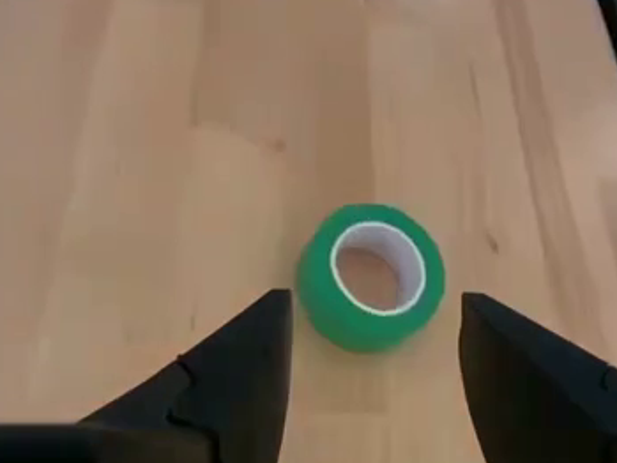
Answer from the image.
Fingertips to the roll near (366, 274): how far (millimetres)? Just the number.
159

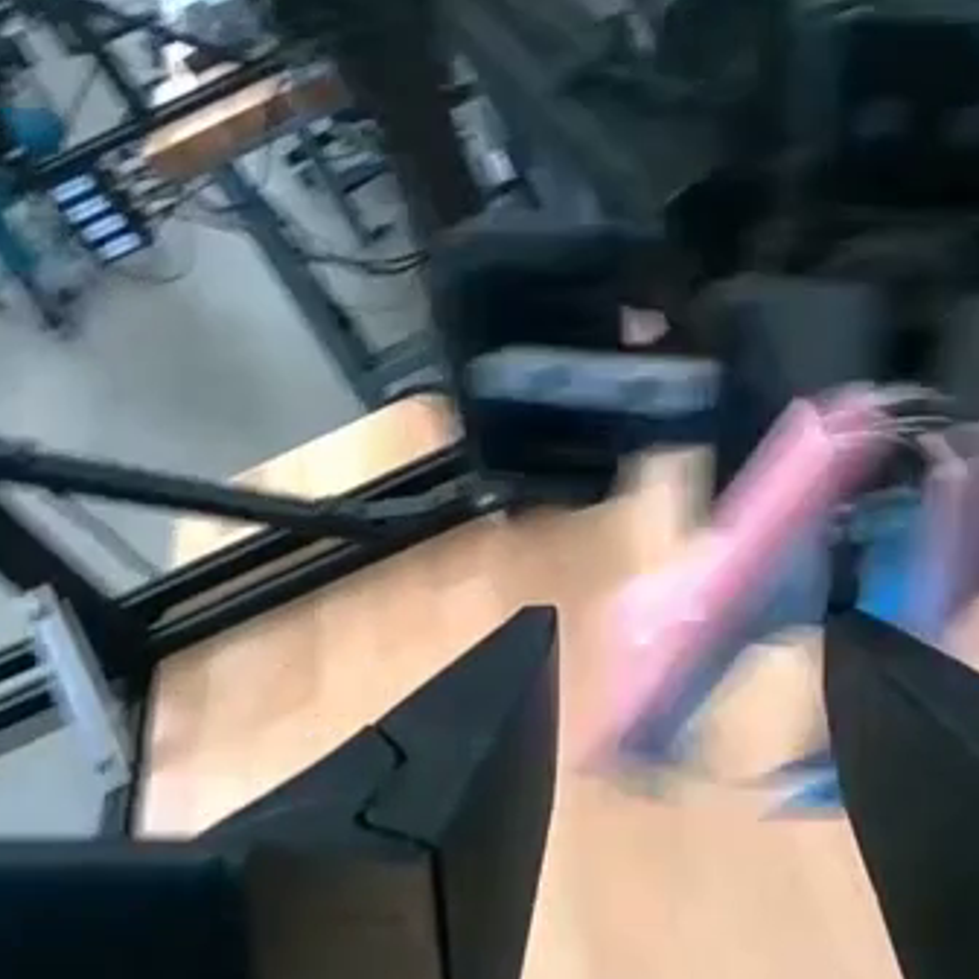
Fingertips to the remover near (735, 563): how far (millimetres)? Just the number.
12

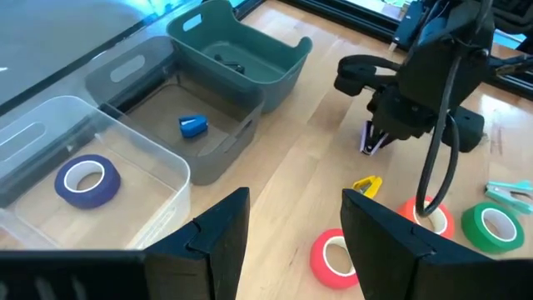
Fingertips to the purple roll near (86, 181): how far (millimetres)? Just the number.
326

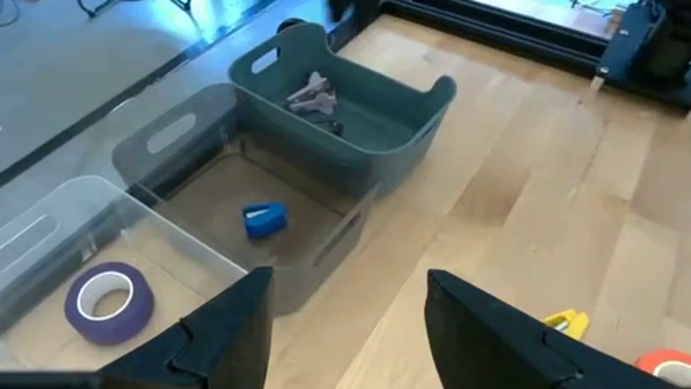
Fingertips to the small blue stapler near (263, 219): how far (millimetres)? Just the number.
296

